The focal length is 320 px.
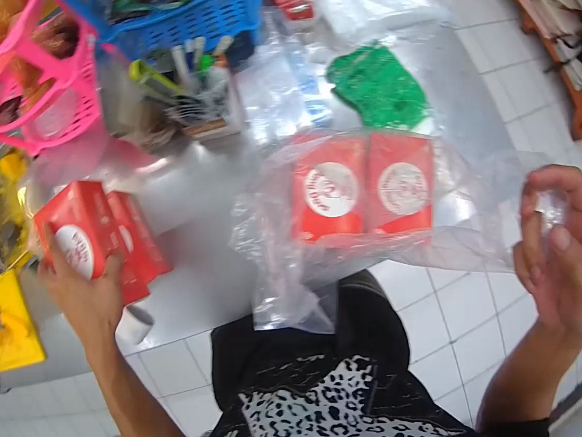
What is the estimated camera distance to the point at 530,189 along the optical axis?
0.180m

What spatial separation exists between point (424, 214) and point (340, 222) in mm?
147

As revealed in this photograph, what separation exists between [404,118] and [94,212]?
0.517 m

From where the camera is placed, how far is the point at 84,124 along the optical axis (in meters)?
0.531

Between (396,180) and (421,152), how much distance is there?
70 millimetres

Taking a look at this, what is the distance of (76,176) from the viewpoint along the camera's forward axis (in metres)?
0.493

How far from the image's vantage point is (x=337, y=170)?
48.1 centimetres

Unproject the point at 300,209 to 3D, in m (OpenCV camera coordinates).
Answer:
(0.014, -0.014, 0.476)

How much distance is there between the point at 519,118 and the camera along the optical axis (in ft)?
4.306

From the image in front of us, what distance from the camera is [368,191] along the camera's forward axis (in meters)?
0.495

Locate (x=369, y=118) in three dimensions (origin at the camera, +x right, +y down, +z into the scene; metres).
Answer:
(0.145, -0.185, 0.557)

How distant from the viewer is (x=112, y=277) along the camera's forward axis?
319mm

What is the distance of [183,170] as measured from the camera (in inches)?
30.82

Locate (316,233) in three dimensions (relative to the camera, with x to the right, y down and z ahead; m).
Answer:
(0.037, 0.022, 0.470)

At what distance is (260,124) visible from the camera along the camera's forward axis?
544 millimetres
